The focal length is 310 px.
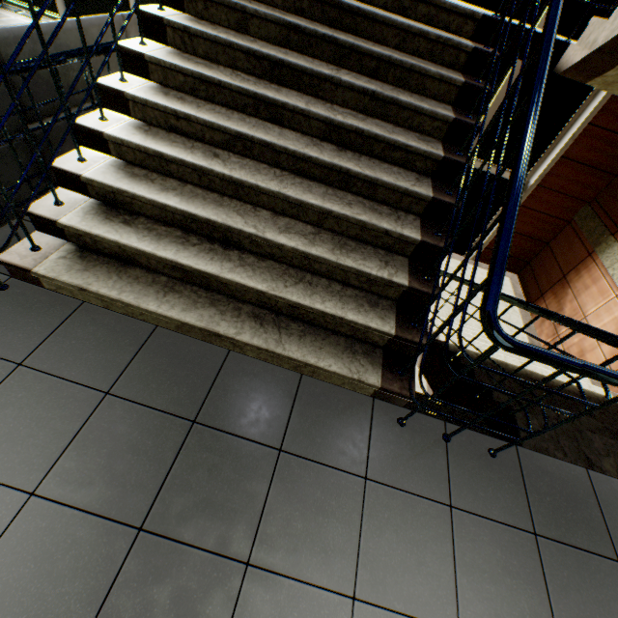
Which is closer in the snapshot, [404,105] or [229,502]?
[229,502]

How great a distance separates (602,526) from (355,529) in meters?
1.55

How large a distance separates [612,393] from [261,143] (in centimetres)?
493

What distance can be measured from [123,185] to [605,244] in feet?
21.1

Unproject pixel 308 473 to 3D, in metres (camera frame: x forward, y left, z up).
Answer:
(1.67, 0.00, -0.89)

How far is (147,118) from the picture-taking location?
2248 mm

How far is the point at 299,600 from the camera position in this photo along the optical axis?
1.34 m

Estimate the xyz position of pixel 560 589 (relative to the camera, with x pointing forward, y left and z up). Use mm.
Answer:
(1586, -1291, -1440)

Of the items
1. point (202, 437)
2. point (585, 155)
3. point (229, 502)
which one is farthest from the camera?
point (585, 155)

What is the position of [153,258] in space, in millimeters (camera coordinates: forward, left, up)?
(1966, 992, 323)

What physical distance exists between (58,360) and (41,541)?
34.5 inches

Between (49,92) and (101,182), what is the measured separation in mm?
815

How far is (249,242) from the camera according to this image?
2107mm

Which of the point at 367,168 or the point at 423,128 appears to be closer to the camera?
the point at 367,168

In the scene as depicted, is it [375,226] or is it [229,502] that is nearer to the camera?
[229,502]

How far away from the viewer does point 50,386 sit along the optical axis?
1657mm

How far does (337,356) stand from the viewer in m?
1.98

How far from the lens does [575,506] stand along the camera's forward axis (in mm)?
1884

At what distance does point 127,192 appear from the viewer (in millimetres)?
2010

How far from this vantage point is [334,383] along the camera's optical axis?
2045 mm

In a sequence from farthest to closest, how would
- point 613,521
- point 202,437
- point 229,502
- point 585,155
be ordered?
point 585,155 → point 613,521 → point 202,437 → point 229,502

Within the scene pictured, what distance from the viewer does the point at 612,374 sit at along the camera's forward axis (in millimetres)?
1237

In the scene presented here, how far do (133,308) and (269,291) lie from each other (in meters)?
0.84
